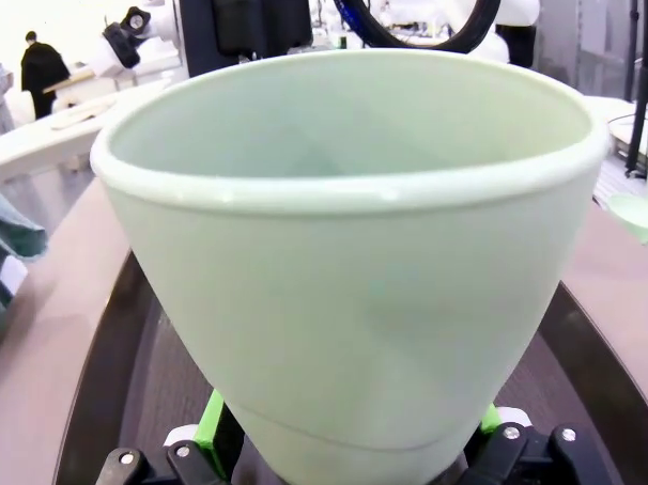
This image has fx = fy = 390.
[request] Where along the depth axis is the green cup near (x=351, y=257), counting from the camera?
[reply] Depth: 1.8 inches.
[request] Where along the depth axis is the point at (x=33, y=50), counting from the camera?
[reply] Depth: 123.3 inches.
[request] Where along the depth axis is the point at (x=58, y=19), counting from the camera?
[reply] Depth: 121.3 inches.
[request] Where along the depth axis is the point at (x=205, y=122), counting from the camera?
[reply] Depth: 3.6 inches.
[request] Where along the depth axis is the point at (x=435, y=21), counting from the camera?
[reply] Depth: 80.2 inches.
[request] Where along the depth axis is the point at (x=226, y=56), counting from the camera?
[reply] Depth: 8.3 inches.
